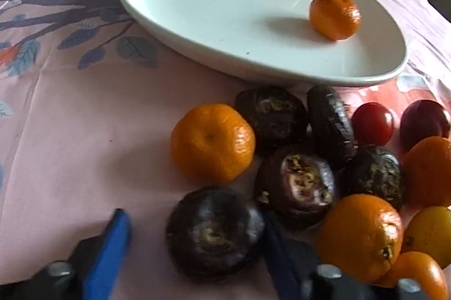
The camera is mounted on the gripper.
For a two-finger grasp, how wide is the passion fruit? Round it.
Approximately 4 cm.
